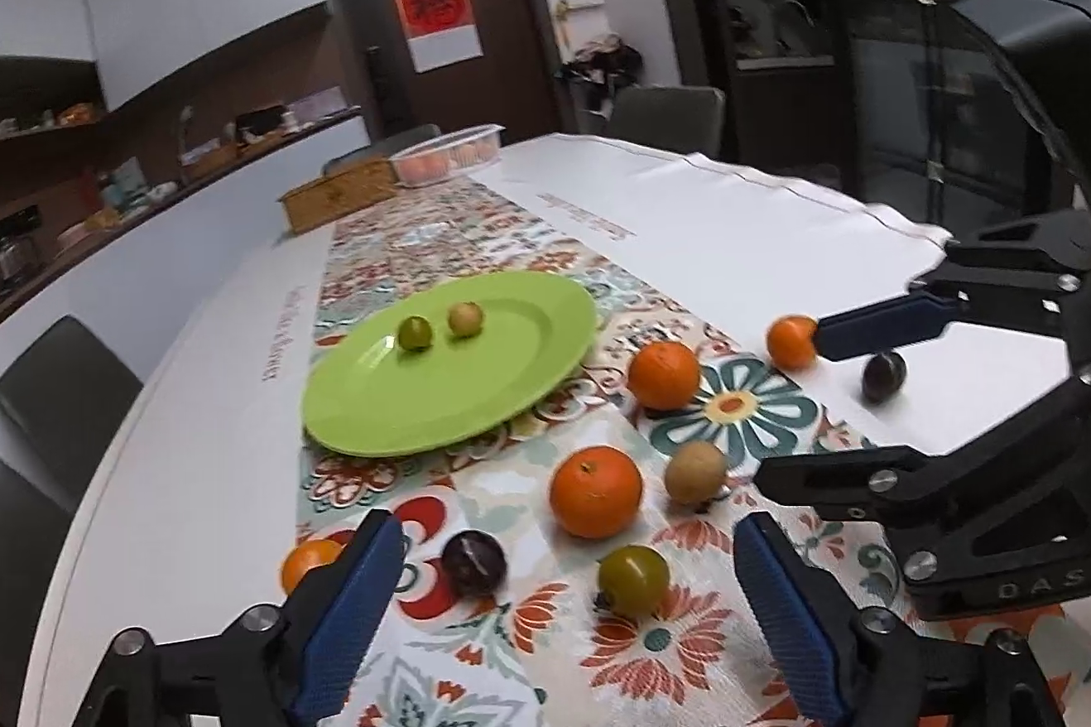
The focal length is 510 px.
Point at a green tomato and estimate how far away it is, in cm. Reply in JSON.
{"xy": [634, 577], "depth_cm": 17.2}
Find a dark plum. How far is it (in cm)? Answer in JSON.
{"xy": [473, 564], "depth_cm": 19.4}
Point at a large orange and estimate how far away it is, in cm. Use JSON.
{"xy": [596, 489], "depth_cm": 20.1}
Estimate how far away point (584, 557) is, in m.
0.209
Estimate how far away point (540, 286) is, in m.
0.395
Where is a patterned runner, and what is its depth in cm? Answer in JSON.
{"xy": [490, 721], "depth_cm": 15.5}
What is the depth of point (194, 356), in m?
0.549
